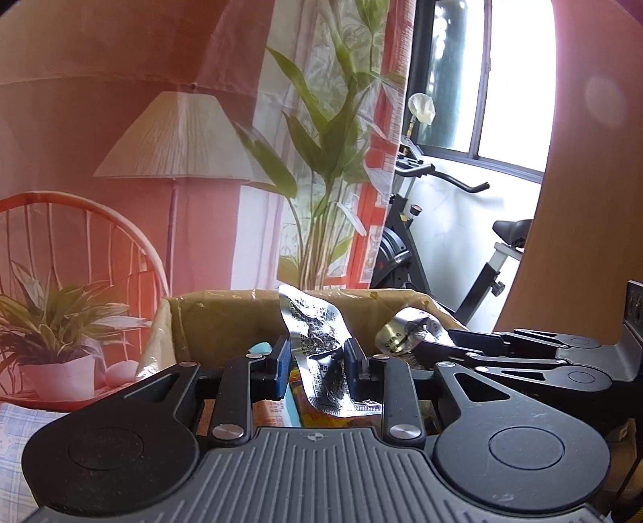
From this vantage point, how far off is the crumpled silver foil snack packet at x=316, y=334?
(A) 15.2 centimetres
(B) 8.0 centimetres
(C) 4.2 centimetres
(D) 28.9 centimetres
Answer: (A)
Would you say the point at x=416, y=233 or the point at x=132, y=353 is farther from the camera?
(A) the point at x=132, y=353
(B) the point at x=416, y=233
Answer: (B)
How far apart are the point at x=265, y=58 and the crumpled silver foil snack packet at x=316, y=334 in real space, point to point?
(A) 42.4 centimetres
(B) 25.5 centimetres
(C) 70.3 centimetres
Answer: (A)
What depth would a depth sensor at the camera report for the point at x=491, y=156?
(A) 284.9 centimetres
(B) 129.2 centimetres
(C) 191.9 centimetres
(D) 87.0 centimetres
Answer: (B)
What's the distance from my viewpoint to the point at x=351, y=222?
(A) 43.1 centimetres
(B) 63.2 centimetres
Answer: (B)
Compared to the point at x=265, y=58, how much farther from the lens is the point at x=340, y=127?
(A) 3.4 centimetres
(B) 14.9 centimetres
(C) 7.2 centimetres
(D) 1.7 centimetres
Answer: (B)
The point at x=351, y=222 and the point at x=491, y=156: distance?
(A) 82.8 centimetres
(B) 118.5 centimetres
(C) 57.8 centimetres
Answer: (B)
